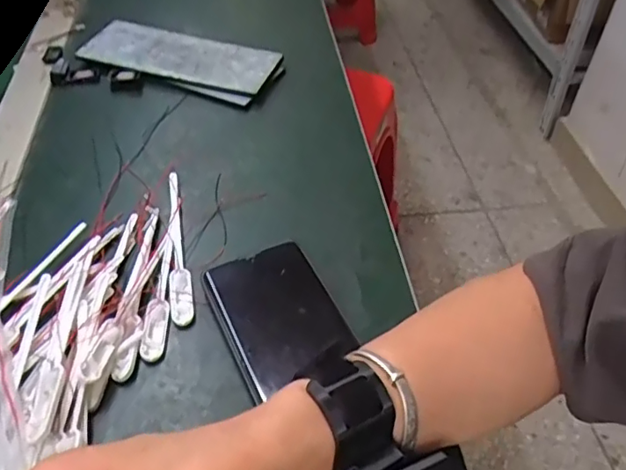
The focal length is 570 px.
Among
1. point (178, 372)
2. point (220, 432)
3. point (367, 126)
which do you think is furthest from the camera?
point (367, 126)

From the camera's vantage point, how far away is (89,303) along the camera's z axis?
1.243 feet

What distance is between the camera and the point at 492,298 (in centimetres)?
34.2

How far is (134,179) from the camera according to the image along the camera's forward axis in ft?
1.57

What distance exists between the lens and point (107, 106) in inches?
21.78

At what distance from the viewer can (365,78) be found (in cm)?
112.1

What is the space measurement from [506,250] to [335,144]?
3.280 feet

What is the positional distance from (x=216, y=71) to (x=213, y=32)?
6.45 inches

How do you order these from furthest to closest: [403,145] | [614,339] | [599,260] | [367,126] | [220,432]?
[403,145], [367,126], [599,260], [614,339], [220,432]

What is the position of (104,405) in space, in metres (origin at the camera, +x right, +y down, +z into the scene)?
(-0.125, 0.102, 0.351)

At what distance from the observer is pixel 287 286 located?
397 mm

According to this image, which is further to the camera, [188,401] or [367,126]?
[367,126]

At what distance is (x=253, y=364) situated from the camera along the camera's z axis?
36.3 cm

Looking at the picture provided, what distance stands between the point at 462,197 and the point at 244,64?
108.2 cm

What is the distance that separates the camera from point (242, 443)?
0.24 m

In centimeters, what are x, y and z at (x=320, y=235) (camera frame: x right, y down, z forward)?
(0.6, 0.0, 44.3)

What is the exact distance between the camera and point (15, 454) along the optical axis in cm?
31.3

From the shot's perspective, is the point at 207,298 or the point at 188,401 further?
the point at 207,298

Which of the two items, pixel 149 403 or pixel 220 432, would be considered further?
pixel 149 403

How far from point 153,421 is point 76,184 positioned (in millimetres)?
219

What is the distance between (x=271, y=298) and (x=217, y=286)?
0.04 m

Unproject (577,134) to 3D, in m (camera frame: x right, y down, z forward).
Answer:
(0.822, -0.313, 1.737)

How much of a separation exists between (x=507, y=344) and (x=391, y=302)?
0.09 m
